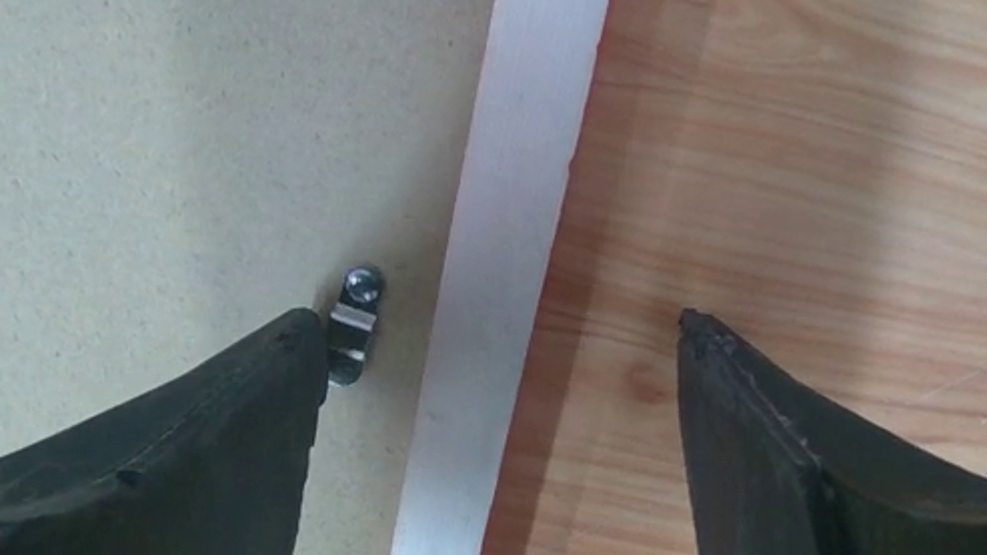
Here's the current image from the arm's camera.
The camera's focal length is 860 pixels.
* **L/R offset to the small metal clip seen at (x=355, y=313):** left by 0.024 m
